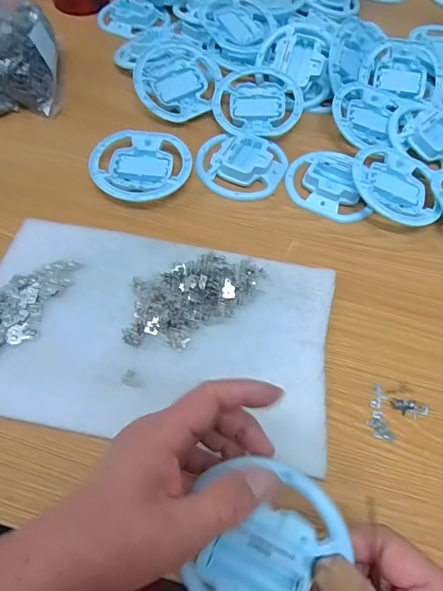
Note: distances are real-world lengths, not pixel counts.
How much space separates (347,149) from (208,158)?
0.172 m

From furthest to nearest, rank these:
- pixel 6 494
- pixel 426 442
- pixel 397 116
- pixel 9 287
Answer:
pixel 397 116, pixel 9 287, pixel 426 442, pixel 6 494

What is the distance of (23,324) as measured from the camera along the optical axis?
0.362 m

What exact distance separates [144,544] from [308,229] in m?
0.334

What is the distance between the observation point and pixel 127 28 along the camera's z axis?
613 mm

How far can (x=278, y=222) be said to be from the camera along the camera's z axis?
0.447 m

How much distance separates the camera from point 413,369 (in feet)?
1.199

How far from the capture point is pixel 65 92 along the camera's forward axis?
0.537 m

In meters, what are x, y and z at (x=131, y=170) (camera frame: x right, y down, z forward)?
(-0.097, -0.135, 0.459)

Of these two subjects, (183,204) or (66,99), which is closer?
(183,204)

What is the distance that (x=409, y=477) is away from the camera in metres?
0.322

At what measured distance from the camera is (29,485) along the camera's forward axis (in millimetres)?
307

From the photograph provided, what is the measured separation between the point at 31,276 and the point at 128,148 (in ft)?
0.597

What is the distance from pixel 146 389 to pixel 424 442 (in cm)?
22.4

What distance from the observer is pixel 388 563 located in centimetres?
22.6

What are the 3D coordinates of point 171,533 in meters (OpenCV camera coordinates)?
(-0.023, 0.108, 0.193)

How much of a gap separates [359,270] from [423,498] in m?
0.205

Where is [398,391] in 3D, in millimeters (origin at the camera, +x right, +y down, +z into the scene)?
(149, 80, 355)

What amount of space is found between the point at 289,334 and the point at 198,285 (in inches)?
3.56

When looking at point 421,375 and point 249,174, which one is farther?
point 249,174

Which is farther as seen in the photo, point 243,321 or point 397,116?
point 397,116

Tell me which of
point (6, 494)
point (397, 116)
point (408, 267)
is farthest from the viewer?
point (397, 116)

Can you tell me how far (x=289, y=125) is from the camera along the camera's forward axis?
499 mm
